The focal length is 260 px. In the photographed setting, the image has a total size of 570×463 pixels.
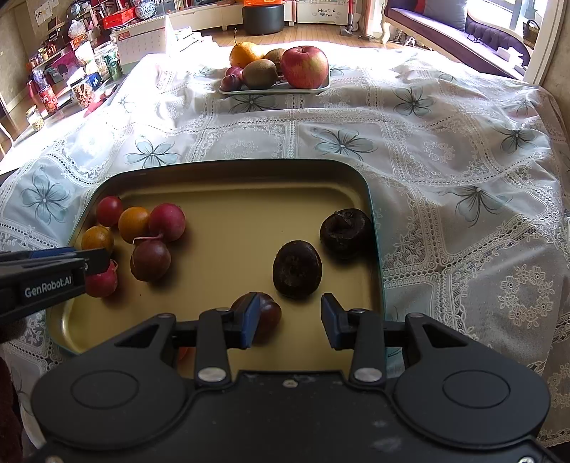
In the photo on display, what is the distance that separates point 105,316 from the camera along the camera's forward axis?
0.203 meters

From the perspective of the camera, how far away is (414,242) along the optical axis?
218 mm

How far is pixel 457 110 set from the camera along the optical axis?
1.048 ft

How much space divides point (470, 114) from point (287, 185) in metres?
0.305

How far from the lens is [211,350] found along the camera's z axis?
0.066 metres

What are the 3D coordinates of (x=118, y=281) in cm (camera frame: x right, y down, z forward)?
(-17.3, 4.8, 22.2)

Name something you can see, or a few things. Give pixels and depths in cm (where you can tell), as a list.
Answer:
- white plate [274,91]: 38.4 cm
- lace tablecloth [445,150]
- dark plum [265,315]
- apple [305,66]: 34.1 cm

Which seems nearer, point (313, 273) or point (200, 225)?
point (313, 273)

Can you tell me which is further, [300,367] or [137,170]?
[137,170]

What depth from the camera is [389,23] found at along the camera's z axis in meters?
1.591

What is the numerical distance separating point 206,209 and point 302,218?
0.324 feet

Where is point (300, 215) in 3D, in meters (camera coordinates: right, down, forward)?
(0.008, -0.017, 0.256)

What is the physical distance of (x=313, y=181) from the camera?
0.270m

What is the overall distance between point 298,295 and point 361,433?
16.6cm

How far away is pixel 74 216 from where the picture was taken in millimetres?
259

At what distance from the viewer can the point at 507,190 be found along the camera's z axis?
0.211 m

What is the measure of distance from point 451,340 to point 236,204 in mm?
233
